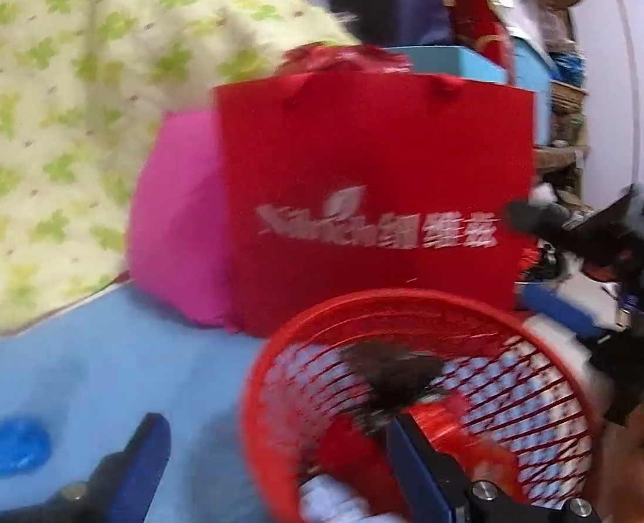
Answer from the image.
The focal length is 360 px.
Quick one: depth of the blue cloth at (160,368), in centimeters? 41.9cm from the camera.
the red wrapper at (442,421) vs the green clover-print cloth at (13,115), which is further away That's the green clover-print cloth.
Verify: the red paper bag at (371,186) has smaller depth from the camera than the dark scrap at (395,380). No
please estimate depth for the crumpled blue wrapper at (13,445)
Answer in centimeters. Close to 23.2cm.
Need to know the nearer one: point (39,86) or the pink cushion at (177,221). Should be the pink cushion at (177,221).
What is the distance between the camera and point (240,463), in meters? Looks like 0.292m.
